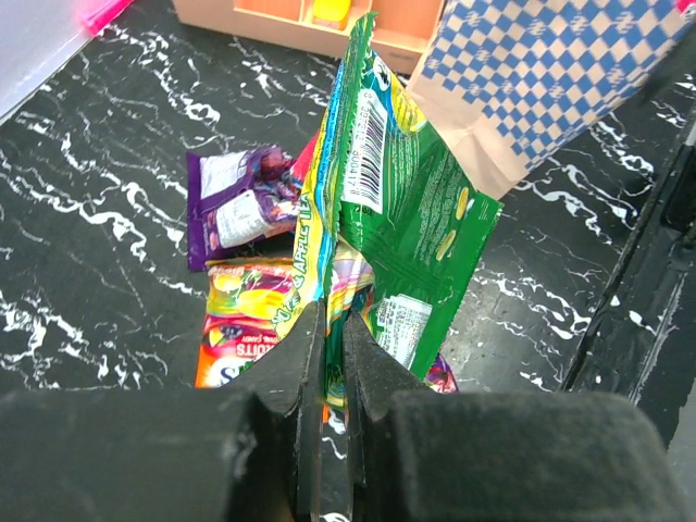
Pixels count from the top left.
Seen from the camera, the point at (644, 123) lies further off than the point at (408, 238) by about 382 mm.
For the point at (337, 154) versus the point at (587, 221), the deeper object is the point at (587, 221).
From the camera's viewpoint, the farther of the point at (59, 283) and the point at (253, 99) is the point at (253, 99).
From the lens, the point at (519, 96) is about 369 mm away.
